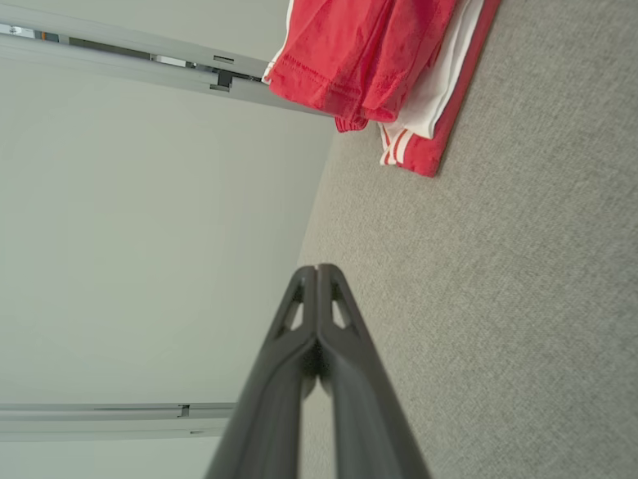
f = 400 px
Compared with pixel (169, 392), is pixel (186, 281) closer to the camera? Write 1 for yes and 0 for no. 1
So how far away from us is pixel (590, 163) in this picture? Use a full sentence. Pixel (590, 163) has a depth from the camera of 155 millimeters.
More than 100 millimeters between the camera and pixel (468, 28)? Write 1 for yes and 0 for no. 1
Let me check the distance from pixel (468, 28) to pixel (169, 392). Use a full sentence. The distance separating pixel (468, 28) and pixel (169, 392) is roughly 1200 millimeters.
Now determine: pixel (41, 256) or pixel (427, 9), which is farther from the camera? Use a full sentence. Comparing how far pixel (41, 256) and pixel (427, 9) are from the camera, the farther is pixel (41, 256).
